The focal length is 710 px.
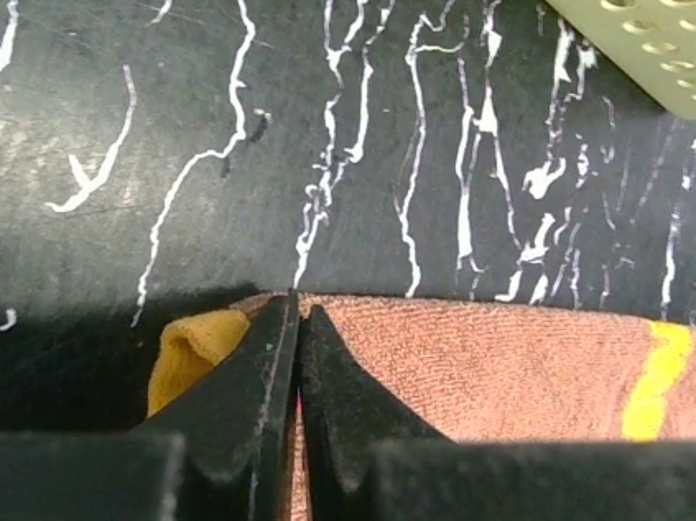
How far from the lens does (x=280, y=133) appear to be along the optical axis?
145mm

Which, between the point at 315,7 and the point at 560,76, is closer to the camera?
the point at 315,7

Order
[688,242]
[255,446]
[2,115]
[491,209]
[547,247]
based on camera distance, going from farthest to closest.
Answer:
[688,242]
[547,247]
[491,209]
[2,115]
[255,446]

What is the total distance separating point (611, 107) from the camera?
0.244 metres

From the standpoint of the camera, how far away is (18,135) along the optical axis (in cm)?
10.8

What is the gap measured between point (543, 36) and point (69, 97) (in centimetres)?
14.5

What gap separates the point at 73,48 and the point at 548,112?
0.486 ft

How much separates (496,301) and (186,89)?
11.8 centimetres

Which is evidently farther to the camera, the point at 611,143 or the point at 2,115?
the point at 611,143

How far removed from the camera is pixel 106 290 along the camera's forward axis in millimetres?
123

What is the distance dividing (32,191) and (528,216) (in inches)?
5.85

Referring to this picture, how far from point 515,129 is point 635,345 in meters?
0.109

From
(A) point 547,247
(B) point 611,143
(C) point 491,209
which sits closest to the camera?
(C) point 491,209

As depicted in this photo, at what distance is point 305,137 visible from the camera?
5.90 inches

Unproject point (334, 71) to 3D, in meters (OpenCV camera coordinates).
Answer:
(-0.003, -0.041, 0.153)

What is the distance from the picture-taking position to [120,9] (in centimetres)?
11.7

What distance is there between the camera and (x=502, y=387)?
0.207m

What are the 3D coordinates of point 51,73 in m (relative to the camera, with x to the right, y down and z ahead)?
(-0.048, -0.030, 0.110)

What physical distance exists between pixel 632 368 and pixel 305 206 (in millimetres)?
168

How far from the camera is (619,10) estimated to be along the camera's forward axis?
0.634 feet

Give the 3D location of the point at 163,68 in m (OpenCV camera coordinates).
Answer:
(-0.033, -0.034, 0.124)

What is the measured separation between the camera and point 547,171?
220mm

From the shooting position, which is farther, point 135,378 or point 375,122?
point 375,122
